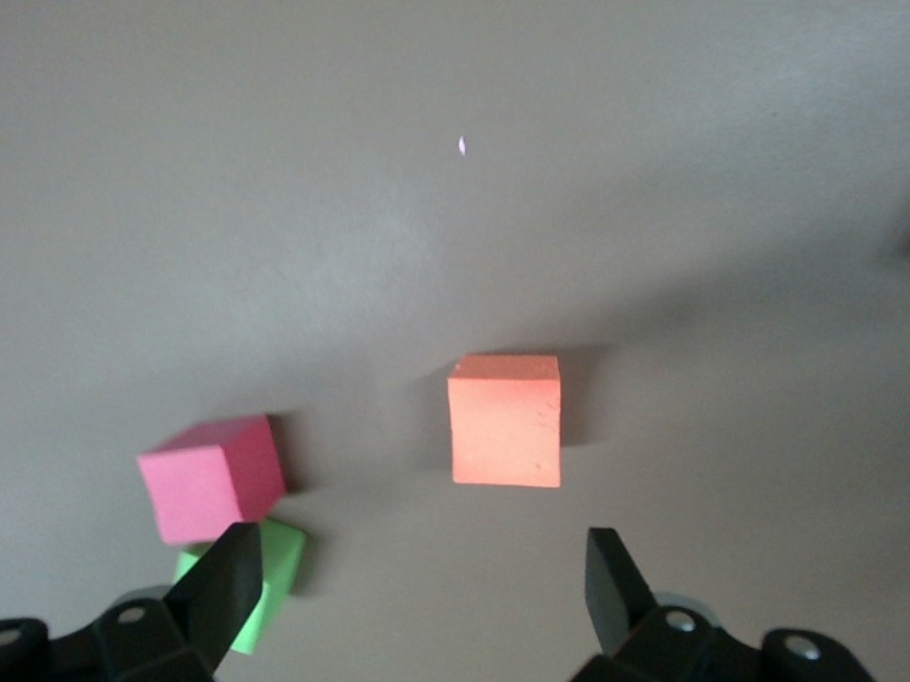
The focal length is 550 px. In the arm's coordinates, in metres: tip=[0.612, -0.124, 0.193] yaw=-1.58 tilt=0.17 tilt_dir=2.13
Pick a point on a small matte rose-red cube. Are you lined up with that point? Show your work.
Small matte rose-red cube: pixel (213, 476)
Where the gripper would land: (477, 415)
Error right in the image ~ -0.162 m
Error up in the image ~ -0.045 m
Image right, in the arm's axes = (cos(yaw), sin(yaw)) = (cos(-1.58), sin(-1.58)) = (-0.009, -1.000)
Image up, in the arm's axes = (-sin(yaw), cos(yaw)) = (1.000, -0.009)
Move = error right * image right + error up * image up = -0.162 * (-0.009, -1.000) + (-0.045) * (1.000, -0.009) = (-0.044, 0.162) m
Target = tip + move = (0.612, -0.124) + (-0.044, 0.162) = (0.568, 0.038) m
Distance to move = sqrt((-0.044)**2 + 0.162**2) = 0.168 m
Lined up (within 0.02 m)? 0.168 >= 0.02, so no
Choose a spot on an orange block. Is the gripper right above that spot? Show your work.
Orange block: pixel (504, 397)
Where the gripper would land: (477, 415)
Error right in the image ~ 0.015 m
Error up in the image ~ 0.010 m
Image right, in the arm's axes = (cos(yaw), sin(yaw)) = (cos(-1.58), sin(-1.58)) = (-0.009, -1.000)
Image up, in the arm's axes = (-sin(yaw), cos(yaw)) = (1.000, -0.009)
Move = error right * image right + error up * image up = 0.015 * (-0.009, -1.000) + 0.010 * (1.000, -0.009) = (0.010, -0.015) m
Target = tip + move = (0.612, -0.124) + (0.010, -0.015) = (0.622, -0.139) m
Distance to move = sqrt(0.010**2 + (-0.015)**2) = 0.018 m
Lined up (within 0.02 m)? 0.018 < 0.02, so yes
